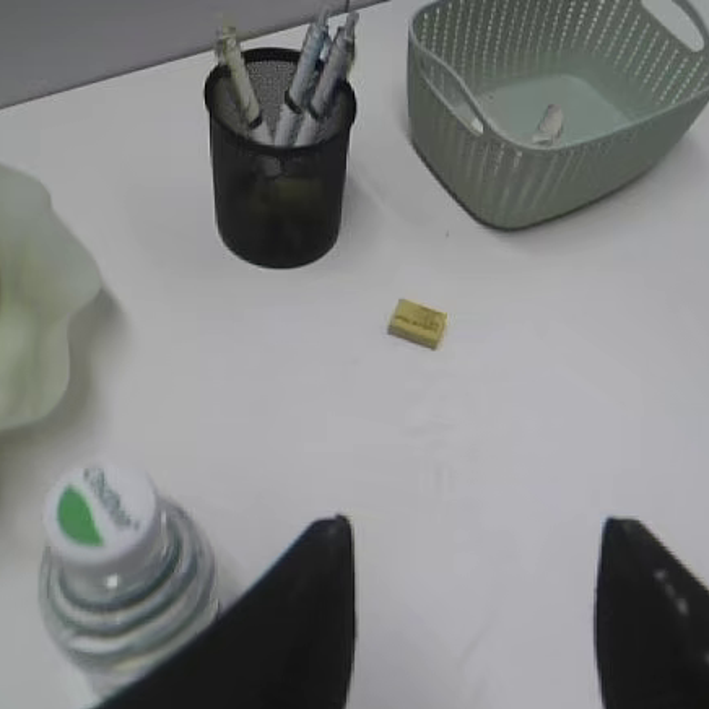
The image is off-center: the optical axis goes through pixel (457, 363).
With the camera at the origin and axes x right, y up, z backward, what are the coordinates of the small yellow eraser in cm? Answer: (-2.6, 2.2, -48.7)
